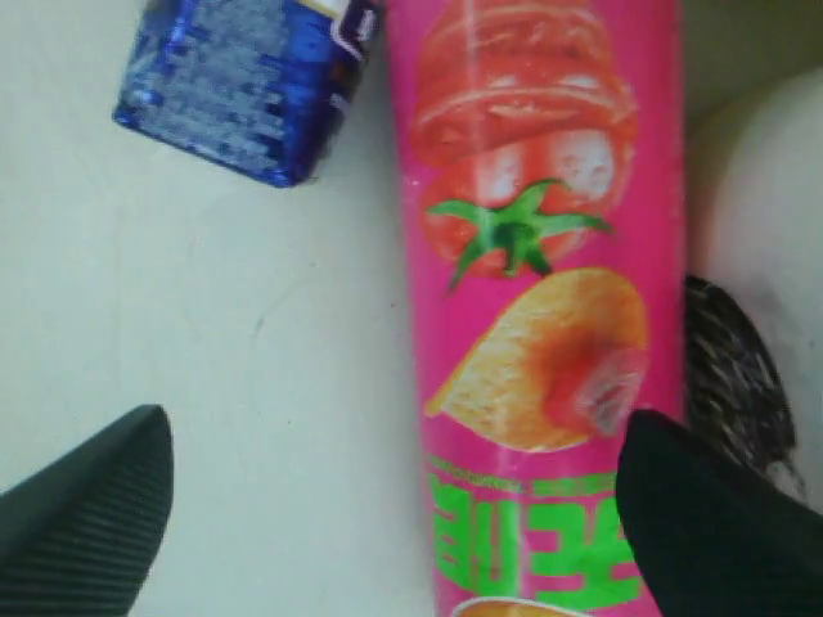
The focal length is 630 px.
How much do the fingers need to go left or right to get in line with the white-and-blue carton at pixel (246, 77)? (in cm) Looks like 3.4 centimeters left.
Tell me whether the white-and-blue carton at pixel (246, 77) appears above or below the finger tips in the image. In the image, the white-and-blue carton at pixel (246, 77) is above the finger tips.
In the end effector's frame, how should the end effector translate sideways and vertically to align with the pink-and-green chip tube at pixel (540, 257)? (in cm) The gripper should go 2.8 centimeters right and 3.1 centimeters up.
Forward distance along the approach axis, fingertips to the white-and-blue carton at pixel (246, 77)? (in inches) Around 1.7 inches forward.
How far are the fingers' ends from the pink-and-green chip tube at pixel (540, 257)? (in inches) About 1.9 inches straight-line.
